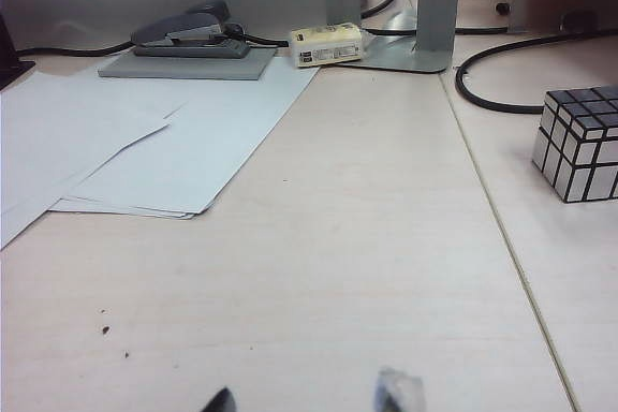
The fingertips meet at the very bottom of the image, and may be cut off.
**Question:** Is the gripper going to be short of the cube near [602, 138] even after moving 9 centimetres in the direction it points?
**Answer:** Yes.

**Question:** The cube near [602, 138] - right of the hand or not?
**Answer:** Yes.

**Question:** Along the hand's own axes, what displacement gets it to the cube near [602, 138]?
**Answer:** 16.1 centimetres right, 4.4 centimetres down, 22.2 centimetres forward.

